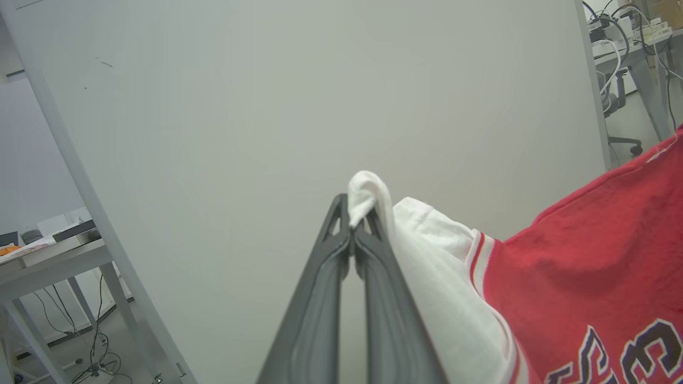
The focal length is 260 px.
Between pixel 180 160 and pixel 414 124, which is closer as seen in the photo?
pixel 180 160

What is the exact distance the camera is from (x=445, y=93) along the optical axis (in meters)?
0.544

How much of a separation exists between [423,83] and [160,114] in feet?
1.558

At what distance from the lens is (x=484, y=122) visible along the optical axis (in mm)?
578

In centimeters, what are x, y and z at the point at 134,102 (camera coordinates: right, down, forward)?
(-31.5, -12.0, 38.3)

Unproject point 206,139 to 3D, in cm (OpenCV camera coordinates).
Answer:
(-21.8, -6.9, 41.7)

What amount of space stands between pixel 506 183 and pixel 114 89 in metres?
0.798

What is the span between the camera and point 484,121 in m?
0.578

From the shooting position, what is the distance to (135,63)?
37.8 cm

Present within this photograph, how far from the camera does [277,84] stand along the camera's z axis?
44.0cm

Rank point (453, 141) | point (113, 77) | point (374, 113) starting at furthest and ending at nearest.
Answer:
point (453, 141), point (374, 113), point (113, 77)

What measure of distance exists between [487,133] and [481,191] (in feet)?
0.448

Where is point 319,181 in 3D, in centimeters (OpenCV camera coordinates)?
(-4.1, -0.2, 47.4)

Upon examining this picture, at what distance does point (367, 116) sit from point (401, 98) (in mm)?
82

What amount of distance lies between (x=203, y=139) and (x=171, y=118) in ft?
0.181

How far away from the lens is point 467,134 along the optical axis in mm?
573

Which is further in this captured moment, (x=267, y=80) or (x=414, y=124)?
(x=414, y=124)

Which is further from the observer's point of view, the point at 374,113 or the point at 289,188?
the point at 374,113

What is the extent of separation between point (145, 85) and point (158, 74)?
0.082ft

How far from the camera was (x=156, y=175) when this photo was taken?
398 millimetres

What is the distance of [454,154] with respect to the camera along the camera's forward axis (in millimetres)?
572

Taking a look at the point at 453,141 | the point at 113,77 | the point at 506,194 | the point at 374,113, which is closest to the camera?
the point at 113,77

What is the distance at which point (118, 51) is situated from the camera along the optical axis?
369mm
